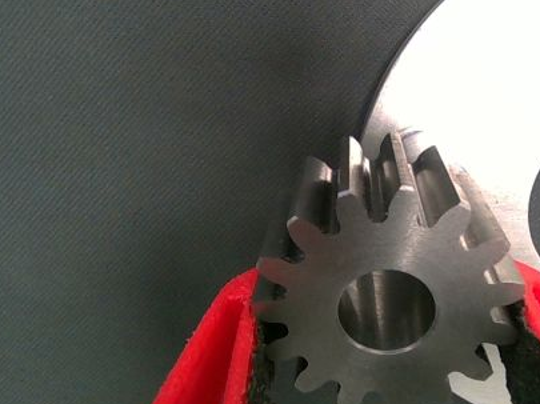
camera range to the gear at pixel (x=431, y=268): 7.5 centimetres
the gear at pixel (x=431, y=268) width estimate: 3.6 centimetres
